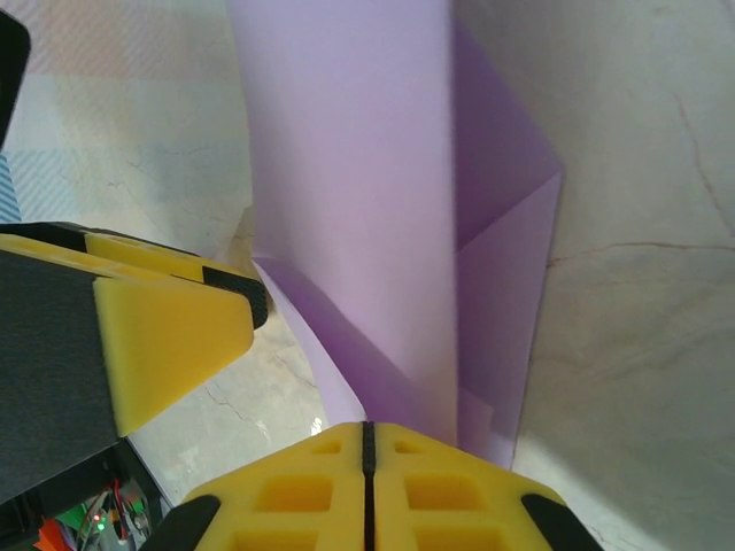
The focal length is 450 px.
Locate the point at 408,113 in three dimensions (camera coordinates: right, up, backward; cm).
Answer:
(1.0, 3.5, -9.5)

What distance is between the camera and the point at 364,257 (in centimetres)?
11.6

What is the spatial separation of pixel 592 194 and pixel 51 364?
0.355ft

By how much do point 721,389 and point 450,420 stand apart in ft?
0.18

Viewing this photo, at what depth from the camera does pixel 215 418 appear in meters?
0.22

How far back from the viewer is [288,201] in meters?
0.13

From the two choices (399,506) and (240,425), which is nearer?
(399,506)

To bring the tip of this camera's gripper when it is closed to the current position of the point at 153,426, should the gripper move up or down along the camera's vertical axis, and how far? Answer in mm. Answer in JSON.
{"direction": "down", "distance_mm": 70}

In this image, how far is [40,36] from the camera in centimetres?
27.9

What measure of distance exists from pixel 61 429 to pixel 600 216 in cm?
11.2

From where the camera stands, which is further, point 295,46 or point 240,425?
point 240,425

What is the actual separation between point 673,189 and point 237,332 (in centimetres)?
9.7

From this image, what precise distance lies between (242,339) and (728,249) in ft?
0.34

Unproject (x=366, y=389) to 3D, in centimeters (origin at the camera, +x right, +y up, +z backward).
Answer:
(0.1, -3.2, -12.7)

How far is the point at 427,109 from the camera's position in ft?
0.30

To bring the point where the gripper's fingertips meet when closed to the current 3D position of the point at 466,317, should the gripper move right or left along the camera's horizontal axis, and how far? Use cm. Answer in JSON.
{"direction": "right", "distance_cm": 2.1}

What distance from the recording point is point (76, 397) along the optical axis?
0.309ft

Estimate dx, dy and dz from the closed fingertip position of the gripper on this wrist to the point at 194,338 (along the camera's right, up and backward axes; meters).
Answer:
(-0.041, 0.021, -0.014)

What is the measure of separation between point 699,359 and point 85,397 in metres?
0.12

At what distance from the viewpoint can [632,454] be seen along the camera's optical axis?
0.261 ft

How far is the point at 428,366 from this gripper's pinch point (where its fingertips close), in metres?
0.03

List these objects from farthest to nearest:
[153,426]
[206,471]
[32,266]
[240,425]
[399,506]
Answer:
[153,426] → [206,471] → [240,425] → [32,266] → [399,506]

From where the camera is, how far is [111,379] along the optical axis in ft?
0.32

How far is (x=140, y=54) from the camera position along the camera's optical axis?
7.23 inches

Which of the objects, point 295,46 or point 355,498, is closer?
point 355,498

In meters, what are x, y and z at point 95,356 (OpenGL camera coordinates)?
(-0.057, -0.017, -0.096)

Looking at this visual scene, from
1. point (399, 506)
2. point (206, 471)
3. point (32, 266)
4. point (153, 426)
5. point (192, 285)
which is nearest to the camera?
point (399, 506)
